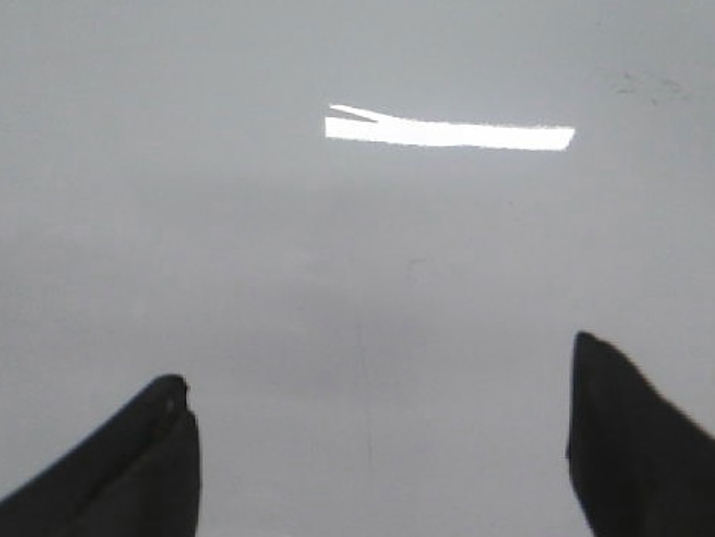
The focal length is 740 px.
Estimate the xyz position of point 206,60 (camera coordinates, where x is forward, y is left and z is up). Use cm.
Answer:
(35.5, 7.3, 10.0)

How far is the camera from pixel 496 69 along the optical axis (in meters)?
0.349

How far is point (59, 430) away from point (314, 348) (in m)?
0.135

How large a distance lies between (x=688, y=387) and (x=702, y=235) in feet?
0.242

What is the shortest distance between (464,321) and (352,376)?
0.062 meters

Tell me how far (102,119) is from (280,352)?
14.3 centimetres

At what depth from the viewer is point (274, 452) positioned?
1.232 ft

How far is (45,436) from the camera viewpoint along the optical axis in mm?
384

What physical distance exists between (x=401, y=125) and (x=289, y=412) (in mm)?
152

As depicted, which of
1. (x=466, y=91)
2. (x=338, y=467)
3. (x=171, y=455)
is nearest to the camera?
(x=171, y=455)

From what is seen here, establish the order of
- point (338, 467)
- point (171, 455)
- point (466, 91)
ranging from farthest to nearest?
point (338, 467) > point (466, 91) > point (171, 455)

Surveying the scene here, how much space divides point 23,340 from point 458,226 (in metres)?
0.224

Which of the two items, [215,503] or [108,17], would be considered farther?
[215,503]

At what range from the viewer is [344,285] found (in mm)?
365

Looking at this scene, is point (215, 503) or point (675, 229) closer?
point (675, 229)

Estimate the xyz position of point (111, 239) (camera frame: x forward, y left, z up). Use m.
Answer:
(0.368, 0.121, 0.014)

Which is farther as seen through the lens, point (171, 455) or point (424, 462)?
point (424, 462)

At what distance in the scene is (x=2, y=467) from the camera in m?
0.388

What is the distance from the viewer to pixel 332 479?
0.375 m

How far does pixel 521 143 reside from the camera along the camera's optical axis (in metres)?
0.353

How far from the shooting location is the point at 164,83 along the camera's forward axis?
357 millimetres

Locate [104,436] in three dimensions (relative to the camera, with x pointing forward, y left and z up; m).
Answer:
(0.094, 0.031, -0.021)

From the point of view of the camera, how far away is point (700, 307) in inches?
14.10
